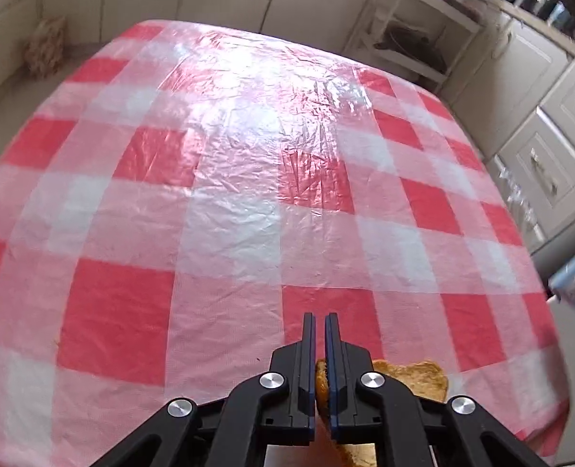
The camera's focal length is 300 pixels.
Find the distance between the orange peel seen at x=418, y=379 and the red-and-white checked table seen at x=231, y=205.
Answer:
13.6 cm
Estimate the distance between the camera and the red-and-white checked table seen at x=231, y=205.
Answer:
17.1 cm
Checking: how far is point x=550, y=349 from my camera right now?
Answer:
17.1 cm
checking depth order, point x=296, y=140 or the orange peel seen at x=418, y=379 nearer the camera?
Answer:
the orange peel seen at x=418, y=379
How much distance separates the camera from point x=266, y=144?
Answer:
21.1 cm
At what distance from the camera does point x=341, y=175 appear?
Answer:
21.5 cm
